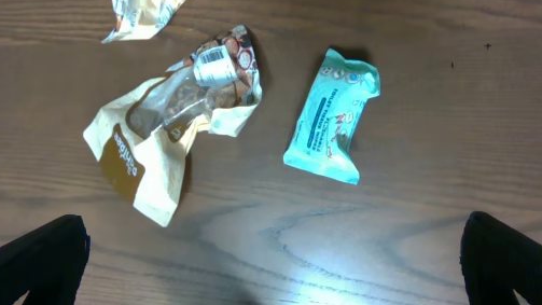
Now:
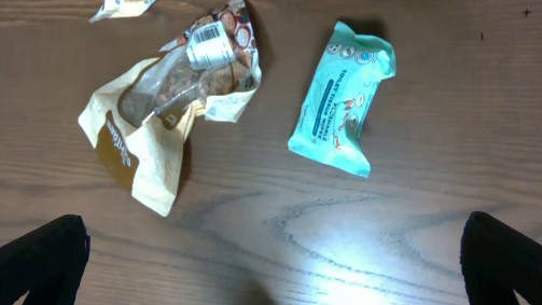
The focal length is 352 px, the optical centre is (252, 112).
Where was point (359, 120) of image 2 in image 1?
[348, 135]
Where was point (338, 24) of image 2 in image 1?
[329, 50]
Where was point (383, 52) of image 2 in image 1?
[369, 74]
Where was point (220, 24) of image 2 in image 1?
[224, 48]
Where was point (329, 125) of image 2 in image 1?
[322, 137]
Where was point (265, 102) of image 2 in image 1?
[263, 119]
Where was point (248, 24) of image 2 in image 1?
[250, 48]
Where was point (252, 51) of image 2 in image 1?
[253, 71]
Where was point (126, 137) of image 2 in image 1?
[134, 147]
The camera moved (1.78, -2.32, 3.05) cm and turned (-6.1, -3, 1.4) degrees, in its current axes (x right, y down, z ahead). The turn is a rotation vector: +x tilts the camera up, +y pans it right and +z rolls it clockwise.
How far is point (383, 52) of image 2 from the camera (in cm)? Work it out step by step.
In image 1: (369, 74)
Lens distortion: small
Without the rotation = (369, 74) rotated by (6.1, 3, -1.4) degrees = (391, 31)
Disparity in y = 31 - 52 = -21 px
Pixels from centre = 31 - 112 = -81 px
Depth = (focal length × move down - pixels from centre × move ahead) / disparity = (352 × (-2.32) - (-81) × 3.05) / (-21) = (-816.64 - (-247.05)) / (-21) = -569.59 / (-21) = 27.1 cm
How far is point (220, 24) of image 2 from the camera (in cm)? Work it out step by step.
In image 1: (224, 48)
Lens distortion: small
Without the rotation = (224, 48) rotated by (6.1, 3, -1.4) degrees = (240, 9)
Disparity in x = 240 - 220 = 20 px
Pixels from centre = 240 - 252 = -12 px
Depth = (focal length × move right - pixels from centre × move ahead) / disparity = (352 × 1.78 - (-12) × 3.05) / 20 = (626.56 - (-36.6)) / 20 = 663.16 / 20 = 33.2 cm
